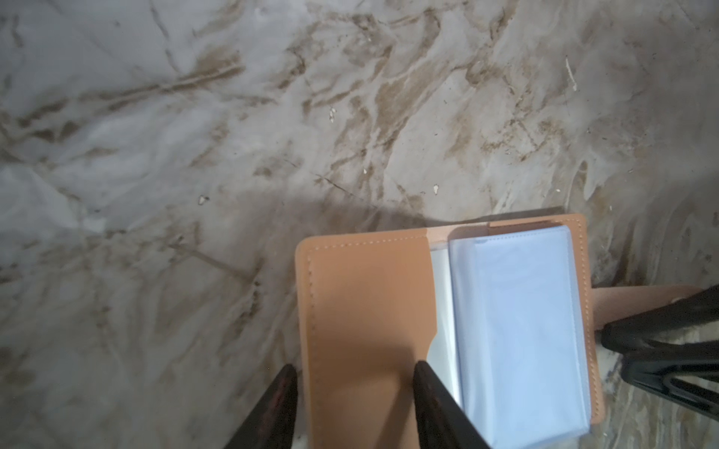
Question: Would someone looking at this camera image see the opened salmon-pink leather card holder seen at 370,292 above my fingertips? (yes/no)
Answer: yes

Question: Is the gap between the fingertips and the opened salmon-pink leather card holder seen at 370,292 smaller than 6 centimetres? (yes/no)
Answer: yes

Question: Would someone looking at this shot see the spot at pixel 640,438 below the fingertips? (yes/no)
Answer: yes

